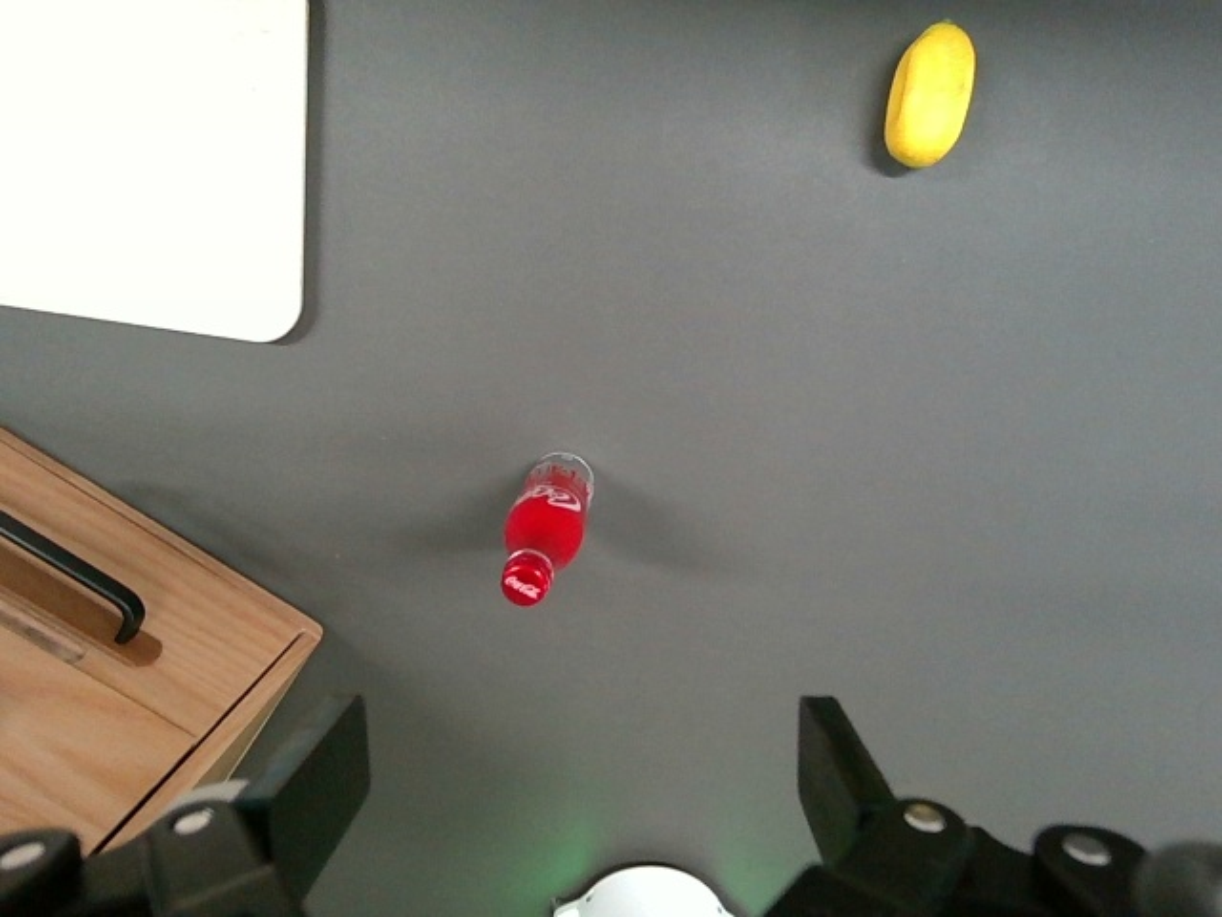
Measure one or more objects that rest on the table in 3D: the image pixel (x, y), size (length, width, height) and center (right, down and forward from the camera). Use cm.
yellow mango: [932, 85]; [8.7, 4.7, 4.4]; [21.0, -24.3, 49.1] cm
red soda bottle: [545, 526]; [4.9, 4.0, 18.2]; [-4.1, 3.7, 51.0] cm

